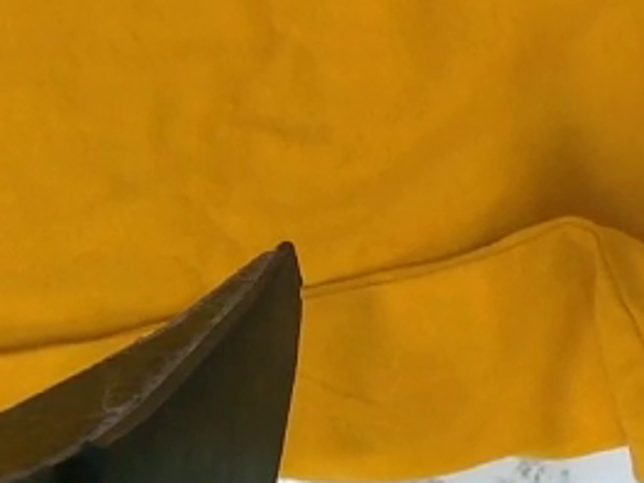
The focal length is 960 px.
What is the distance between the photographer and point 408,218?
265 millimetres

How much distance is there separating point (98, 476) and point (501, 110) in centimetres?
19.7

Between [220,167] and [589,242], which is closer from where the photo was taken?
[589,242]

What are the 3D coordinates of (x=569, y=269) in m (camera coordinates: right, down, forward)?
(0.066, 0.008, 0.251)

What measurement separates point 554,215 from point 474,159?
0.027 m

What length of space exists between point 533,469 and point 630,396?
0.036m

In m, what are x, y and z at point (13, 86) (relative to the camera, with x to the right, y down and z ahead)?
(-0.086, -0.045, 0.285)

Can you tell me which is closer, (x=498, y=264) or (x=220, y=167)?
(x=498, y=264)

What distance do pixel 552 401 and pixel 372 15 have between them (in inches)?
4.56

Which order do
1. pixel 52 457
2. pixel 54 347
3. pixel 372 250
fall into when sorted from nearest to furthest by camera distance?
pixel 52 457 < pixel 372 250 < pixel 54 347

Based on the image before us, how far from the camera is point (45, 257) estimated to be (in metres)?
0.288

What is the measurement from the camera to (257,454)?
0.128 metres

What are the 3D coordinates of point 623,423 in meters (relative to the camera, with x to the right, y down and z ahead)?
(0.082, 0.050, 0.258)

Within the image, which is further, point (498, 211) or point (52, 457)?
point (498, 211)

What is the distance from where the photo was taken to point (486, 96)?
0.257 meters

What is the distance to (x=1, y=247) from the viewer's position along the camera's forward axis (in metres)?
0.290

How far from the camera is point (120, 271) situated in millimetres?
284

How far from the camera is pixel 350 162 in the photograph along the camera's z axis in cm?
26.8

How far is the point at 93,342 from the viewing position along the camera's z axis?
28.7 cm

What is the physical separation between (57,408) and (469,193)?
18.0 centimetres

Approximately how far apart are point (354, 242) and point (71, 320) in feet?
0.274

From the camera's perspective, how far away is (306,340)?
0.886 feet

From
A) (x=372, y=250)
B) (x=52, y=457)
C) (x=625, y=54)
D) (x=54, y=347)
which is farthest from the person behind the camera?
(x=54, y=347)
